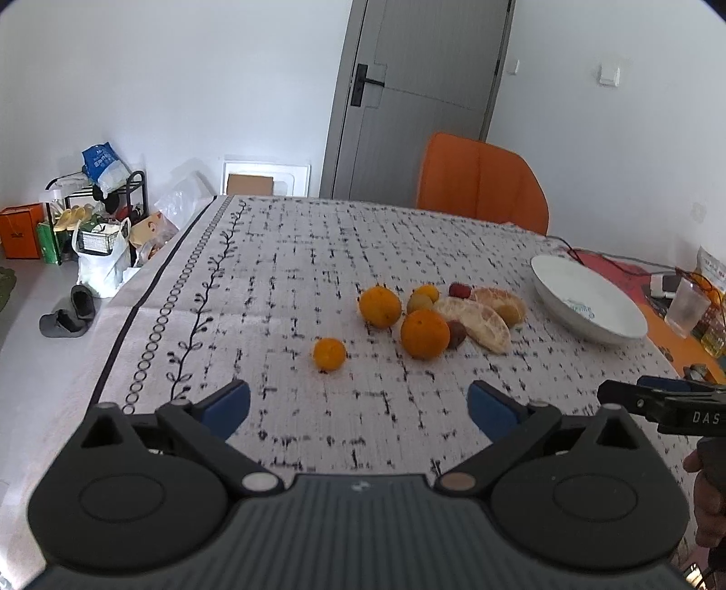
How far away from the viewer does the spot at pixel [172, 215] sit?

58.1 inches

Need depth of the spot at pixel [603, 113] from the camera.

34.9 inches

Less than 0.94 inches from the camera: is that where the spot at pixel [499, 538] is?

nope

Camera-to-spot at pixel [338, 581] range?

1.4 inches

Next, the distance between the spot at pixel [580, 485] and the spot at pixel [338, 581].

2.0 inches

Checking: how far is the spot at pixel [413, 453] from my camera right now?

8.2 inches

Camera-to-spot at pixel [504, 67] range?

57.2 inches

